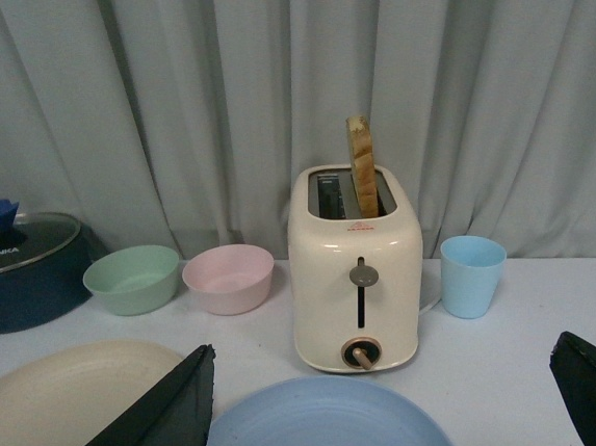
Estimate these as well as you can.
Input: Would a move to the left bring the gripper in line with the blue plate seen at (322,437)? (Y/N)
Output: Y
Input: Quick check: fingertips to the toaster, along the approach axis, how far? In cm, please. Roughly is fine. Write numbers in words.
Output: Twenty-three centimetres
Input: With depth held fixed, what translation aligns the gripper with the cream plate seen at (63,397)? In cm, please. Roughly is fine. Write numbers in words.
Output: Left by twenty-seven centimetres and down by twenty-six centimetres
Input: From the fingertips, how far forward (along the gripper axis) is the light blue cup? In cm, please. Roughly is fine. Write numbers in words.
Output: Thirty-two centimetres
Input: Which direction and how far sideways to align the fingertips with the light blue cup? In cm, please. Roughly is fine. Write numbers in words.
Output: Right by fourteen centimetres
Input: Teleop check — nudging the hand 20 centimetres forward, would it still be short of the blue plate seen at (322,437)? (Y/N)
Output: N
